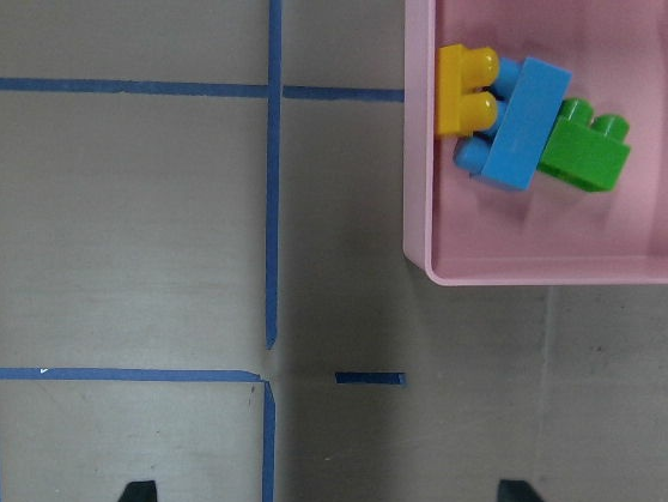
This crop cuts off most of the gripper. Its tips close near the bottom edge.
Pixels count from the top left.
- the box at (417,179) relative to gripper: Right by 8.0 cm, up by 11.0 cm, forward by 26.2 cm
